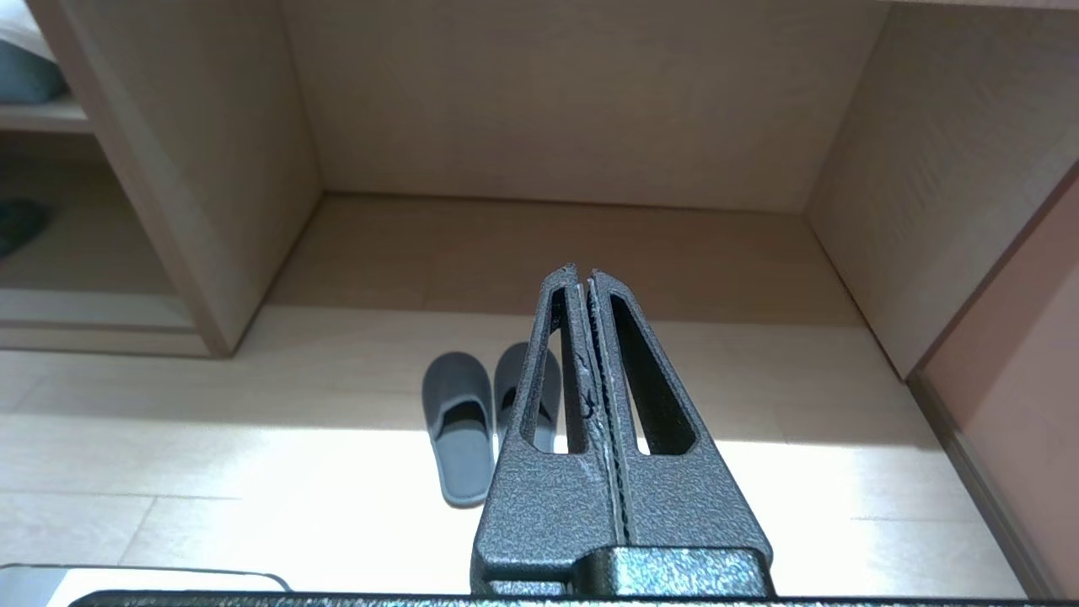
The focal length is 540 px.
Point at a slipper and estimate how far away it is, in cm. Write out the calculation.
Pixel: (458, 411)
Edges: (429, 432), (491, 427)
Size in the image = √((491 - 429)² + (432 - 427)²) = 62 px
True size ≈ 9.5 cm
Distance = focal length × true size / size in the image = 540 × 9.5 / 62 = 82.7 cm
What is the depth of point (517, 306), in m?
1.048
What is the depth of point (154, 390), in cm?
87.6
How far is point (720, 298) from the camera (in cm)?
109.0
